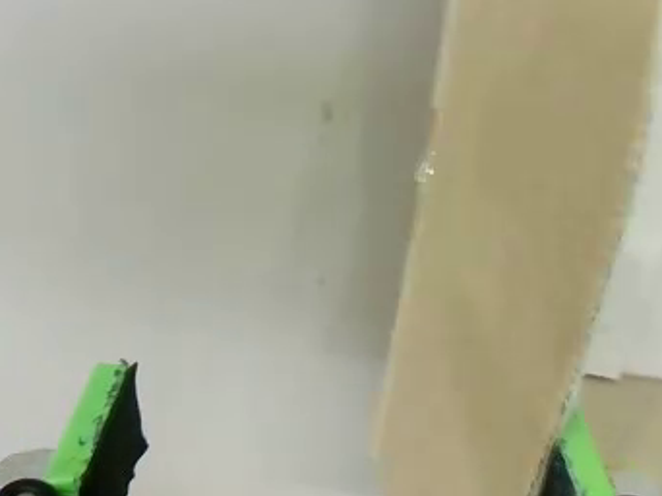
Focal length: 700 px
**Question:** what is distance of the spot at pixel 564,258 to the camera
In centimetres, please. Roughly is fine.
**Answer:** Approximately 12cm

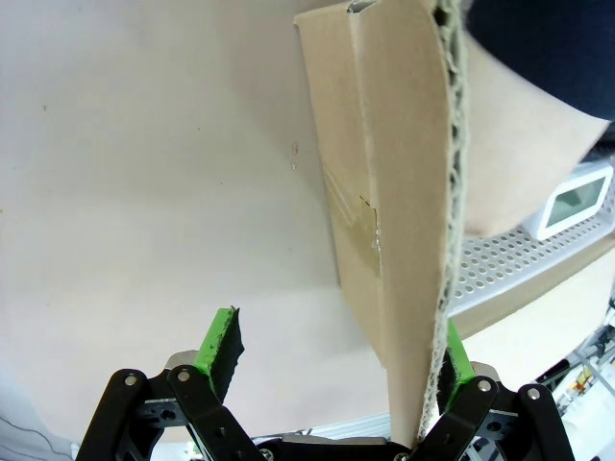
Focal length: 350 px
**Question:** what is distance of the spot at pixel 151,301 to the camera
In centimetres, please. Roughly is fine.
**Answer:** Approximately 29cm

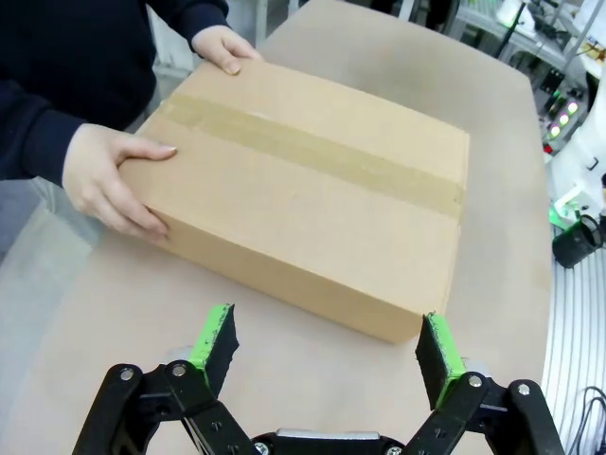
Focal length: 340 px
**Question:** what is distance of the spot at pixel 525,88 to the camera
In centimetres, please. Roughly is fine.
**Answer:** Approximately 64cm

